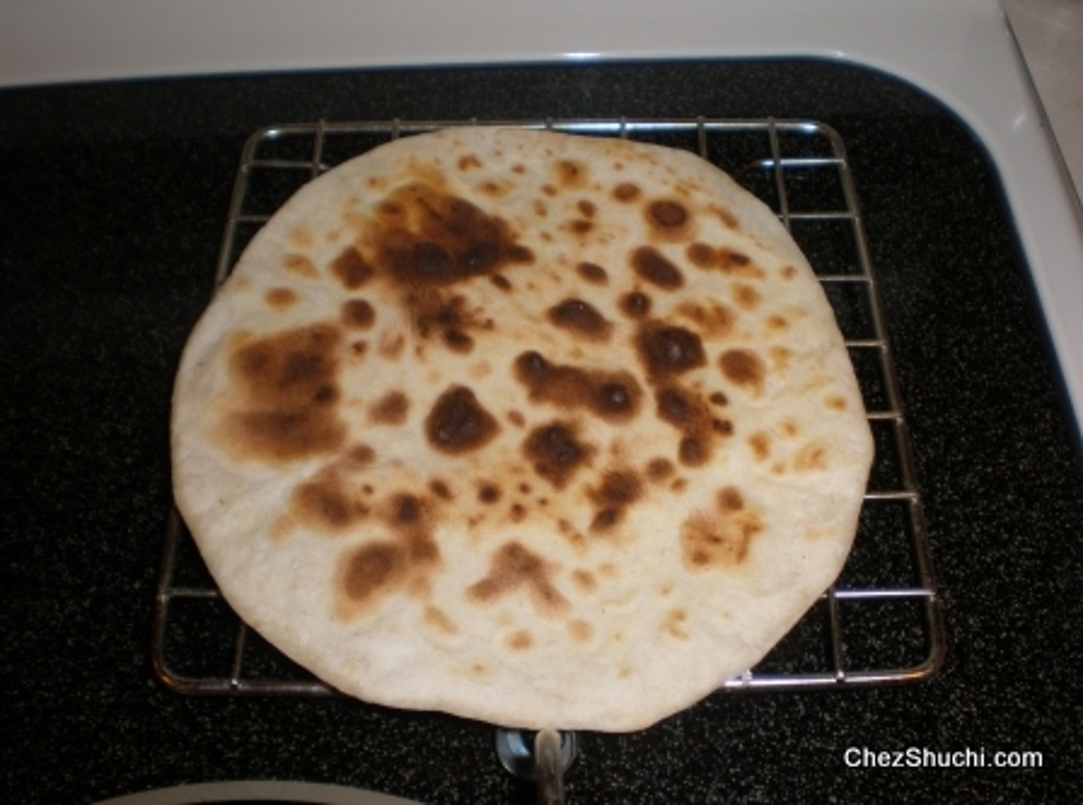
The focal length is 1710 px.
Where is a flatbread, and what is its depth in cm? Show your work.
Pixel: (520, 431)
Edges: (177, 412), (869, 446)
Apparent size = √((869 − 177)² + (446 − 412)²) = 693 px
Actual size ≈ 21.0 cm
Depth = focal length × actual size ÷ apparent size = 1710 × 21.0 ÷ 693 = 51.8 cm
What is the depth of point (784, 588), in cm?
49.5
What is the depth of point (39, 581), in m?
0.547
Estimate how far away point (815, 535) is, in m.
0.504
